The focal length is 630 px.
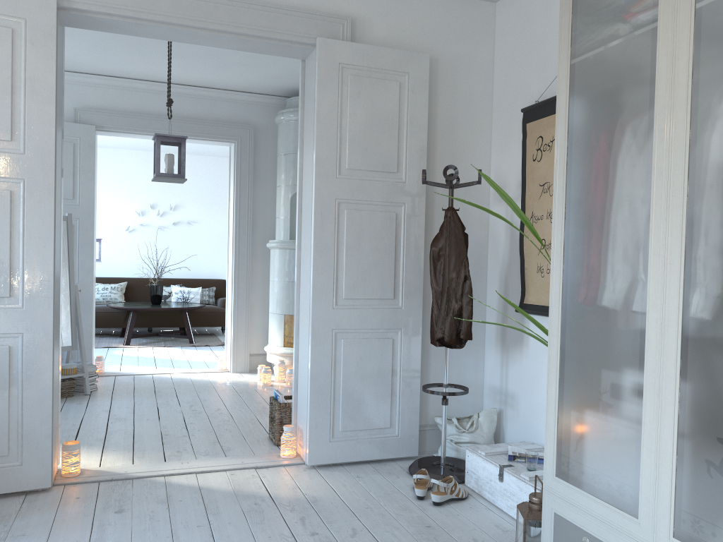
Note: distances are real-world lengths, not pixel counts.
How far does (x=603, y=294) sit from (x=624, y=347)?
39cm

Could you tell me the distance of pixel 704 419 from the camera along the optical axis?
11.4ft

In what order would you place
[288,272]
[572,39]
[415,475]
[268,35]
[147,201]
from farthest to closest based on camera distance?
[147,201] → [288,272] → [572,39] → [268,35] → [415,475]

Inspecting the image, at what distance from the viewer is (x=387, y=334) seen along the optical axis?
3.57 meters

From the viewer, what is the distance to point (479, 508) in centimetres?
294

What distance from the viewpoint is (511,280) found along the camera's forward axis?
362cm

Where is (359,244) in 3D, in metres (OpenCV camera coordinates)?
(-0.01, -0.21, 3.48)

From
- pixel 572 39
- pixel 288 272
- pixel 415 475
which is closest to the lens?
pixel 415 475

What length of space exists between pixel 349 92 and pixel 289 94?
9.90ft

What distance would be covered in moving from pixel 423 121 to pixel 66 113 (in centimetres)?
383

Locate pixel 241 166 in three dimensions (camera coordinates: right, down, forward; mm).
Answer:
(-1207, -1166, 6275)

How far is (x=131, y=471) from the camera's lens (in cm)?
329

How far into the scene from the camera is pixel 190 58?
522 cm

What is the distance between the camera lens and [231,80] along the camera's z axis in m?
5.82

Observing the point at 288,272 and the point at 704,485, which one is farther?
the point at 288,272

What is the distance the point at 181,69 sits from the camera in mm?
5536

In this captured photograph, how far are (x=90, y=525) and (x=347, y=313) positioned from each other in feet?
5.26

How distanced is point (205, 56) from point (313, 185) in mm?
2426

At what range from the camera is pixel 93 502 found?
9.48ft

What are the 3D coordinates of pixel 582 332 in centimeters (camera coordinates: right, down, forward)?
(155, 35, 441)

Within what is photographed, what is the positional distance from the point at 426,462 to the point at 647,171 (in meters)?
2.54

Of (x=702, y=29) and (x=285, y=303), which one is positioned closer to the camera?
(x=702, y=29)

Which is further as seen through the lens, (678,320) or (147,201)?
(147,201)
